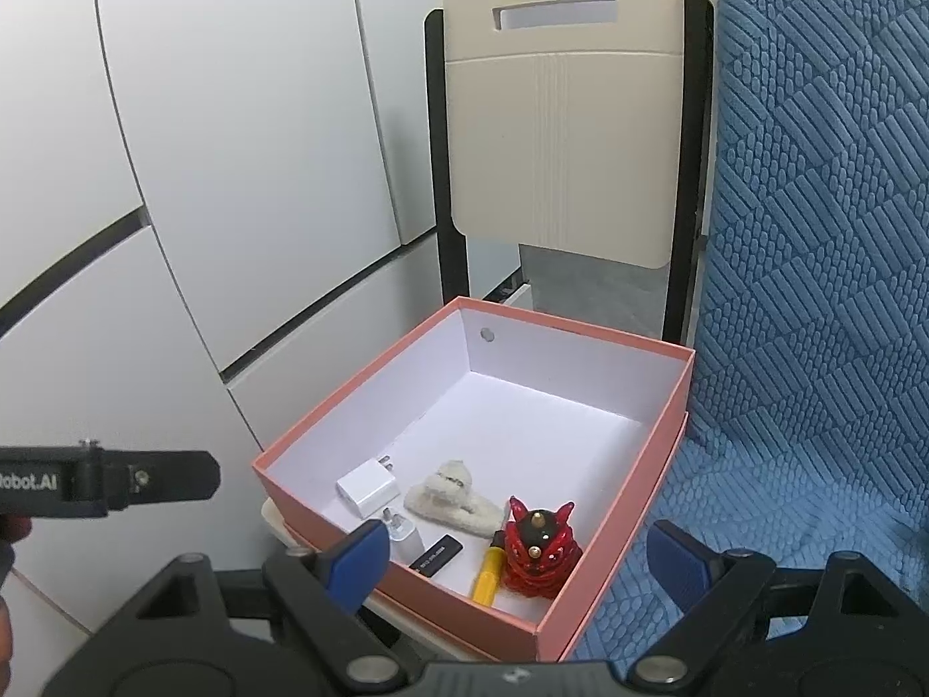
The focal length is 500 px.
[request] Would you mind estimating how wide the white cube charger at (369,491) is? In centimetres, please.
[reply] approximately 5.9 cm
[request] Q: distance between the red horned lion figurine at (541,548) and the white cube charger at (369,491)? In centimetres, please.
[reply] approximately 21.2 cm
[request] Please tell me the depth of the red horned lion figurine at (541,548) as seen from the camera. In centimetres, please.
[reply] approximately 38.8 cm
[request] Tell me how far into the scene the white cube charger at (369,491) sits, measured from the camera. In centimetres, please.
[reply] approximately 50.5 cm
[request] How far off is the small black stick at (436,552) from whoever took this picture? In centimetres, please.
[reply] approximately 46.5 cm
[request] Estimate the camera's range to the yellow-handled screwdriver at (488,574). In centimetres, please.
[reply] approximately 43.5 cm
